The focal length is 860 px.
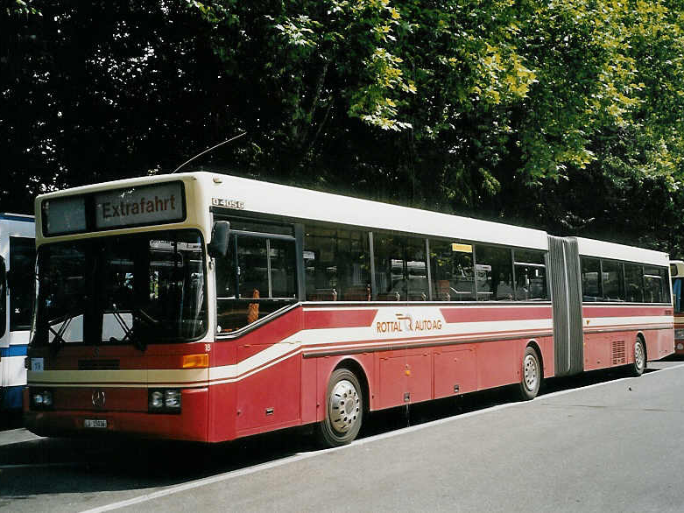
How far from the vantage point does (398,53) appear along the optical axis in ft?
50.9

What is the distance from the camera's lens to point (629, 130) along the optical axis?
26.2m

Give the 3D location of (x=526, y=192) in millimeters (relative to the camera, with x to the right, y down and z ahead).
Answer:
(5269, -1835, 24427)

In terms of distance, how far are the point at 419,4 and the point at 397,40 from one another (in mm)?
958

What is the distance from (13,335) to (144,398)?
535 centimetres

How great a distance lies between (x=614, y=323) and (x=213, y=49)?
10697 millimetres

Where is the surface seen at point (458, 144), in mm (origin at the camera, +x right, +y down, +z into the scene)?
(2917, -2819, 21491)

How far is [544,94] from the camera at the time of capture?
63.9 feet

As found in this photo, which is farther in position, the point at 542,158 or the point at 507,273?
the point at 542,158

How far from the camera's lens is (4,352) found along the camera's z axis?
12.6 metres

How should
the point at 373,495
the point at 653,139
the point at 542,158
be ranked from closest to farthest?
the point at 373,495 < the point at 542,158 < the point at 653,139

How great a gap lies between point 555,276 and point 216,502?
36.5 feet

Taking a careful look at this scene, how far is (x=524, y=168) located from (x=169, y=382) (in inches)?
555

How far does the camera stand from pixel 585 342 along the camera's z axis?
17696 millimetres

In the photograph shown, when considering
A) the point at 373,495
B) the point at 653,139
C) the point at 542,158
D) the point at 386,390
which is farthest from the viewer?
the point at 653,139

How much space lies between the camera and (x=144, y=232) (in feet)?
28.2

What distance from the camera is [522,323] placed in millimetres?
15295

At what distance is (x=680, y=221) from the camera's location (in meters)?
29.8

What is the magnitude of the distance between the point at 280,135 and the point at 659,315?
37.9 ft

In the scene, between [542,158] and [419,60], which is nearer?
[419,60]

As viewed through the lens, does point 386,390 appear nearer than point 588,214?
Yes

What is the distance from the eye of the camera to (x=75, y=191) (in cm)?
919

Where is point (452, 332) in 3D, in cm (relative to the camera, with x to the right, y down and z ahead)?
(166, 114, 1294)
